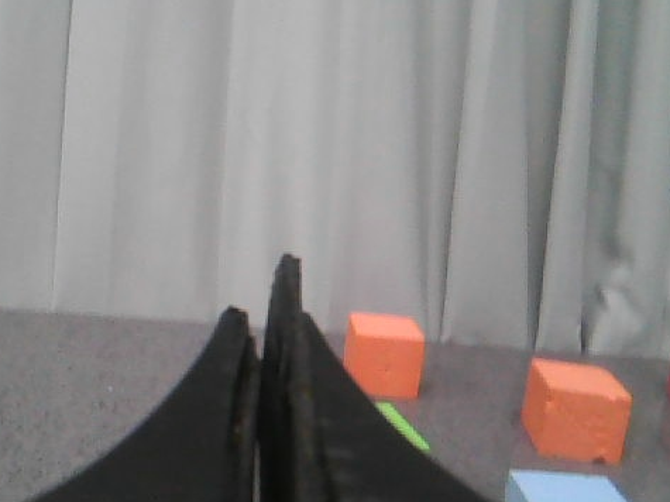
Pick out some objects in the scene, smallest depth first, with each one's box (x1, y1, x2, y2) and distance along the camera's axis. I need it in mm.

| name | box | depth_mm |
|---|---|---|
| orange cube | [522, 358, 632, 464] | 549 |
| orange cube | [344, 313, 425, 399] | 627 |

